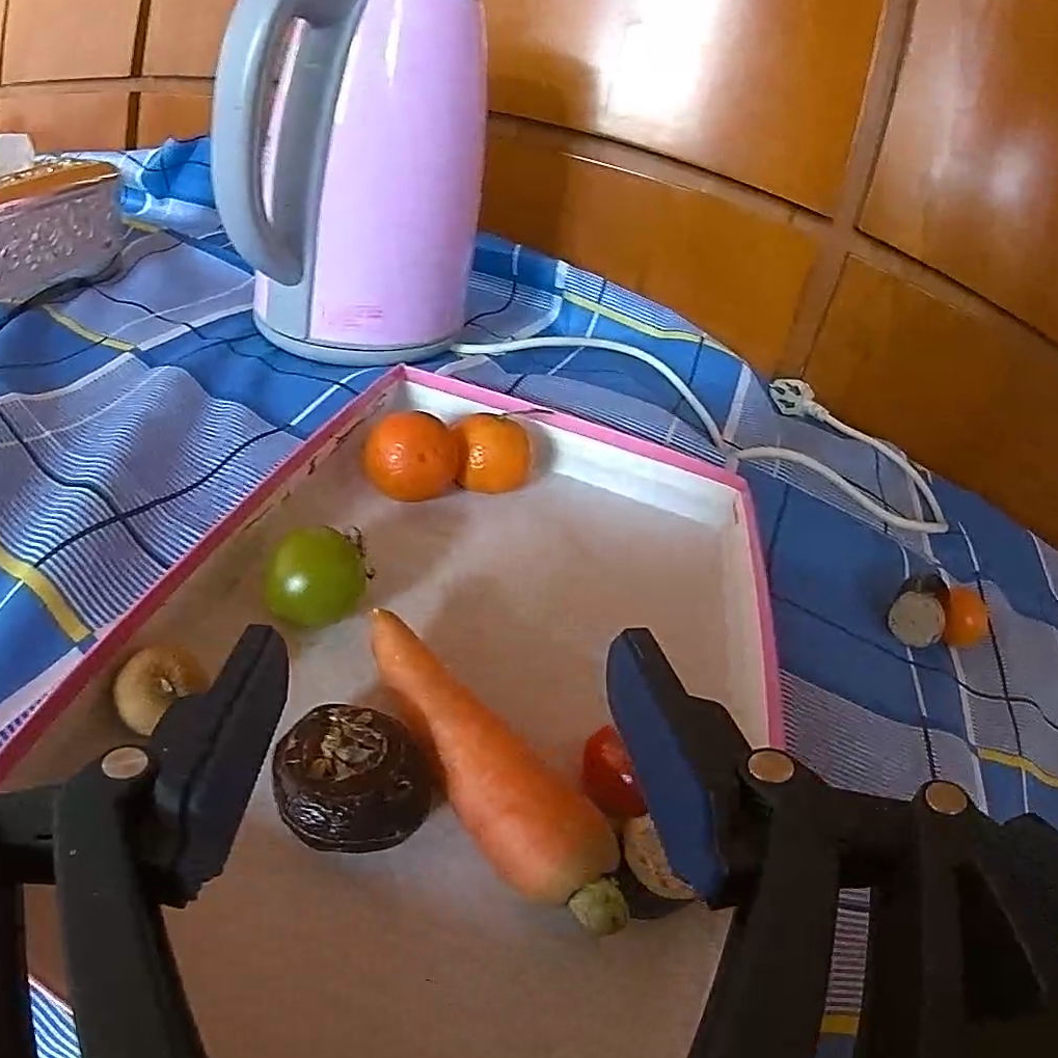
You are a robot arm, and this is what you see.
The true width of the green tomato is 0.033 m.
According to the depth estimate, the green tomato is 0.199 m from the camera.
